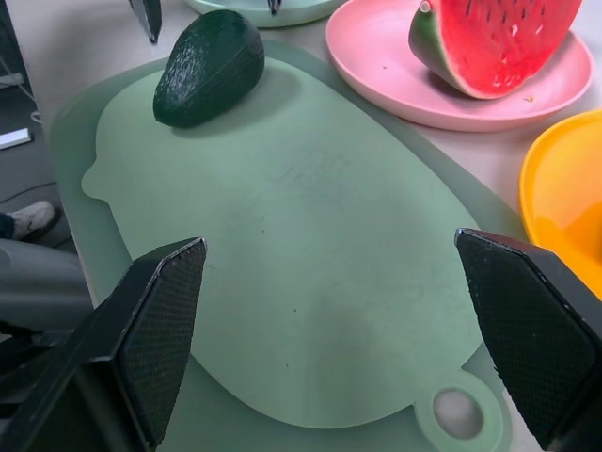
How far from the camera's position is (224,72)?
23.1 centimetres

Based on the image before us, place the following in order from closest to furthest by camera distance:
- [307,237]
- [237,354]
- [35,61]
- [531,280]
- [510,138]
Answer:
[531,280] < [237,354] < [307,237] < [510,138] < [35,61]

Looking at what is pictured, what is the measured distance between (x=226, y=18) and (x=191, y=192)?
119 mm

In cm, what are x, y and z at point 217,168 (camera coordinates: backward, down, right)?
(-23.3, -3.6, -4.9)

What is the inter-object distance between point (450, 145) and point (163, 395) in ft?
0.755

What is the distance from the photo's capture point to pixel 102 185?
227 millimetres

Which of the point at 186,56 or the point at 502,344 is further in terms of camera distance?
the point at 186,56

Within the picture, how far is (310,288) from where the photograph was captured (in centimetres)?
18.4

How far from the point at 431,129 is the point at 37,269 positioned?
431 millimetres

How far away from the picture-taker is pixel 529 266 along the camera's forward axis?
2.79 inches

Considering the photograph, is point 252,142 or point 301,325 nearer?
point 301,325

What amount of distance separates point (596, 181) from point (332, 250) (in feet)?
0.527

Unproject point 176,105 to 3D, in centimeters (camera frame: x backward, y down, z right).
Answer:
(-22.9, -7.4, -7.4)

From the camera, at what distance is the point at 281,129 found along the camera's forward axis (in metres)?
0.253

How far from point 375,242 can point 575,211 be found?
0.112 metres

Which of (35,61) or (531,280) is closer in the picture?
(531,280)

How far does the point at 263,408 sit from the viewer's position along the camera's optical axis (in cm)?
15.2

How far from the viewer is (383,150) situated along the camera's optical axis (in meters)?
0.240

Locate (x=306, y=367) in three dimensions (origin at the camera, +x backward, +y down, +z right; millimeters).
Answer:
(-161, 62, 4)

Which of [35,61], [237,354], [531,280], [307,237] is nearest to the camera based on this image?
[531,280]

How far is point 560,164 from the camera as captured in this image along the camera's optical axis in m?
0.217

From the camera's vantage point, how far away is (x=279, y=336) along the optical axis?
17.0 cm

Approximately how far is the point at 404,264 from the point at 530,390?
0.401ft
